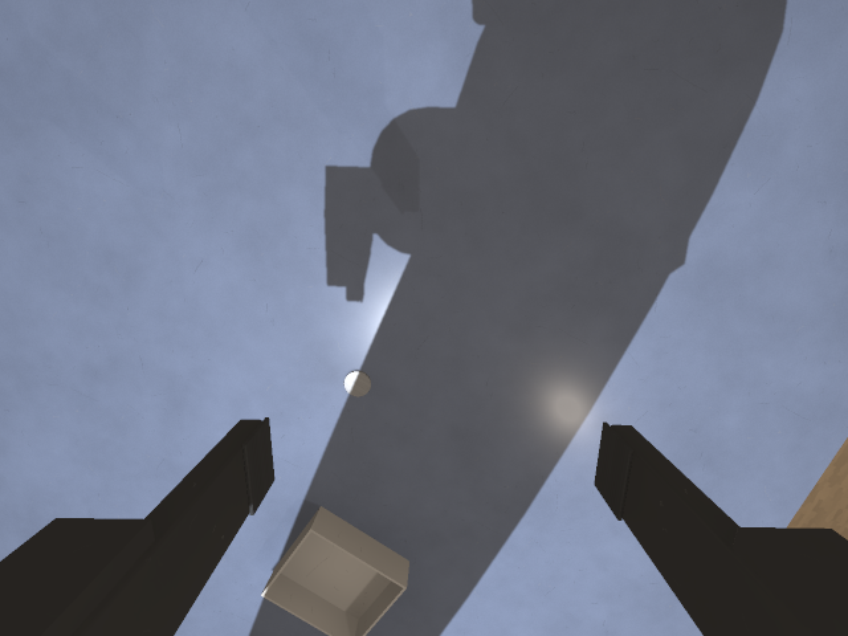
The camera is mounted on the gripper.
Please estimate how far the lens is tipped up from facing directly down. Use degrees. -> 13
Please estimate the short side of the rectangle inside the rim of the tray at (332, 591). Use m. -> 0.069
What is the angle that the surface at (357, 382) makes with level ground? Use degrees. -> 0
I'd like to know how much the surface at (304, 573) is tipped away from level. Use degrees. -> 0
